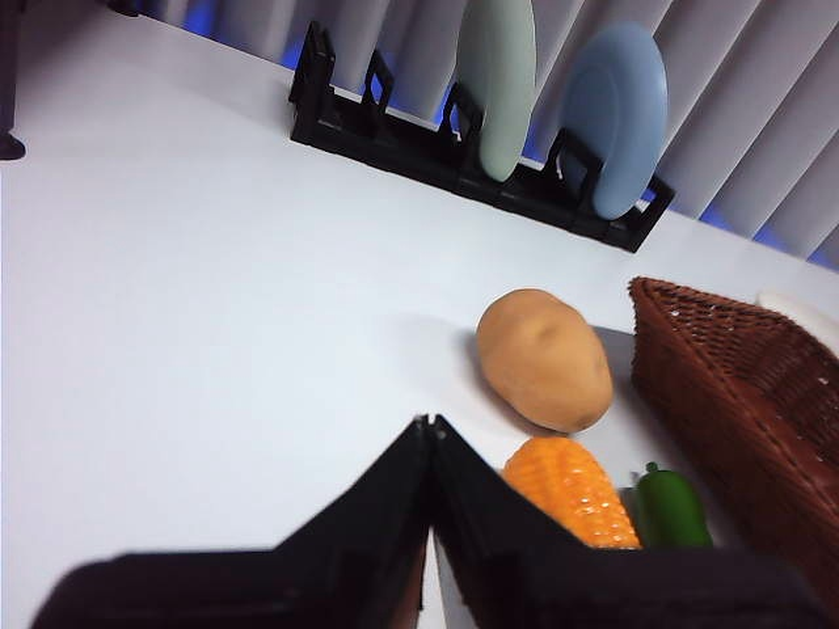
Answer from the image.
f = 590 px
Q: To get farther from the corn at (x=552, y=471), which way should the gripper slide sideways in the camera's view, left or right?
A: left
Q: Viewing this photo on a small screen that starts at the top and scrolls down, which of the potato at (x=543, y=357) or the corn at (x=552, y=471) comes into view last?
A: the corn
